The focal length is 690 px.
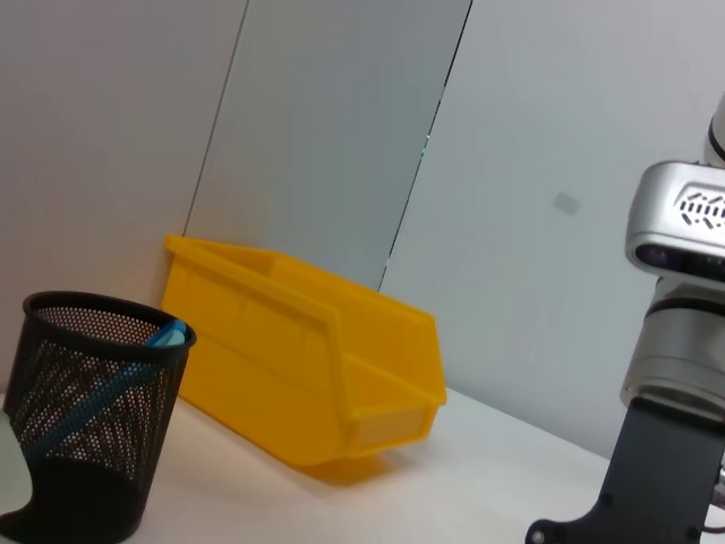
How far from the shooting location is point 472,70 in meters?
0.870

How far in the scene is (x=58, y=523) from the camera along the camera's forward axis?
322 millimetres

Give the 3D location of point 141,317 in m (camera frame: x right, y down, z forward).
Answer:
(-0.118, 0.023, 0.381)

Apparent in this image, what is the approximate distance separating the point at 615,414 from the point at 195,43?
23.71 inches

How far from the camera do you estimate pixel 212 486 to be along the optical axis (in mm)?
425

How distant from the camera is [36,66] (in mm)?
417

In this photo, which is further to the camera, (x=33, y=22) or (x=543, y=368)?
(x=543, y=368)

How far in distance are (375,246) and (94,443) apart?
1.881ft

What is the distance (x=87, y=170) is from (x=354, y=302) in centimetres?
23.9

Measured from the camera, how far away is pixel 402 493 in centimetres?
50.3

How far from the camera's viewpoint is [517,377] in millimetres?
845

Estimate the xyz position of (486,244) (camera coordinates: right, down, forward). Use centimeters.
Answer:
(16.4, -3.9, 86.2)

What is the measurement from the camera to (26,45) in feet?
1.336

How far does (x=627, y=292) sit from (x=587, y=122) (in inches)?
8.00

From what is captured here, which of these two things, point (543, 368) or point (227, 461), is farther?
point (543, 368)

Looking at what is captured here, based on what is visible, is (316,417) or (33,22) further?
(316,417)

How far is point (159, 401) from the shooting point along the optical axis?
335 mm

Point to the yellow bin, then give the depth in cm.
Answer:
(306, 368), 46.9 cm
